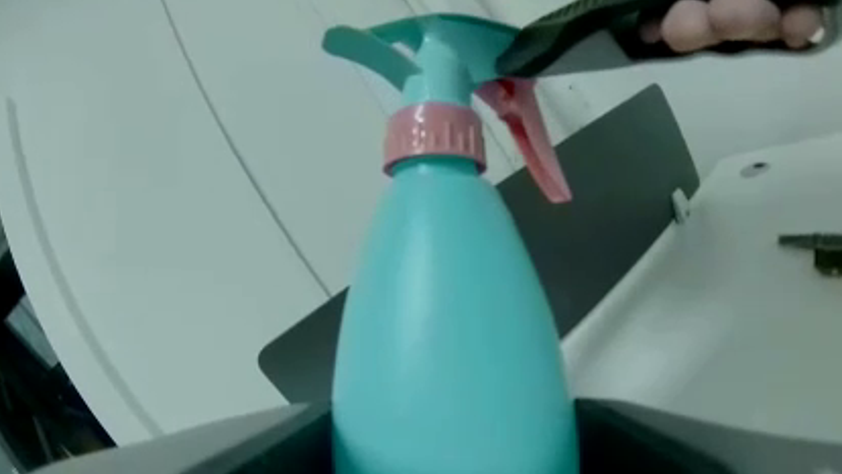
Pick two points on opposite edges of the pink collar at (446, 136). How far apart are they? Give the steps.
Physical span ≈ 3.3 cm
Edges: (384, 138), (482, 136)
Apparent span = √((482 - 384)² + (138 - 136)²) = 98 px
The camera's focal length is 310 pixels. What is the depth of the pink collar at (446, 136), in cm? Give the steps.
Distance = focal length × physical span / apparent span = 310 × 3.3 / 98 = 10.4 cm
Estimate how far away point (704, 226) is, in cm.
43.2
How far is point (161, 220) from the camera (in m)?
0.44
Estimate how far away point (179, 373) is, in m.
0.44
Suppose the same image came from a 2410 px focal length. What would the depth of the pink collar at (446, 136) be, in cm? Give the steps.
Distance = focal length × physical span / apparent span = 2410 × 3.3 / 98 = 81.2 cm
